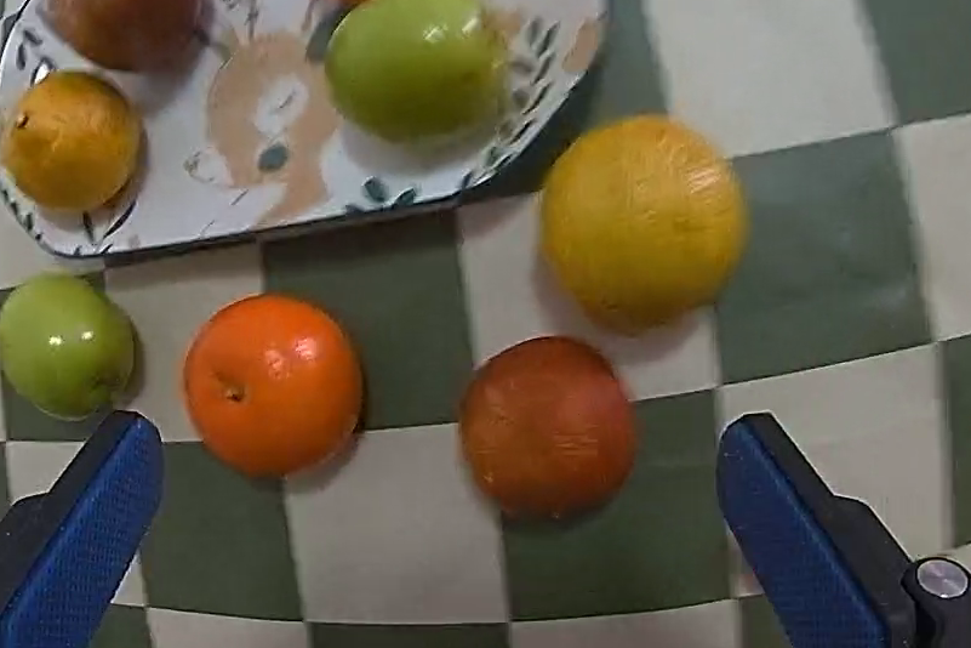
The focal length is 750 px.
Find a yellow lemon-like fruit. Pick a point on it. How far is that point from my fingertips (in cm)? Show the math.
Where the fingertips would meet: pixel (442, 420), depth ≈ 12.9 cm
Yellow lemon-like fruit: pixel (640, 203), depth ≈ 19.4 cm
Forward = object depth − fingertip depth = 19.4 − 12.9 = 6.5 cm
Right of the fingertips ≈ 5.3 cm
Down from the fingertips ≈ -3.9 cm
Straight-line distance = √(forward² + right² + down²) = √(6.5² + 5.3² + (-3.9)²) = 9.2 cm
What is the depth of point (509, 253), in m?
0.256
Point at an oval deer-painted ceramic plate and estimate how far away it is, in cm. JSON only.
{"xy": [250, 148], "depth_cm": 28.3}
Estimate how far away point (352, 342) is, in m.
0.267
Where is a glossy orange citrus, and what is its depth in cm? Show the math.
Position in the image: (270, 378)
Edges: (244, 299), (300, 468)
Apparent size = √((300 − 244)² + (468 − 299)²) = 178 px
Real size ≈ 5.9 cm
Depth = focal length × real size ÷ apparent size = 750 × 5.9 ÷ 178 = 24.9 cm
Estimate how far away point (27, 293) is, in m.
0.266
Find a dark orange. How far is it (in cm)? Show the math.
Position in the image: (547, 427)
Edges: (463, 448), (630, 406)
Apparent size = √((630 − 463)² + (448 − 406)²) = 172 px
Real size ≈ 4.8 cm
Depth = focal length × real size ÷ apparent size = 750 × 4.8 ÷ 172 = 20.9 cm
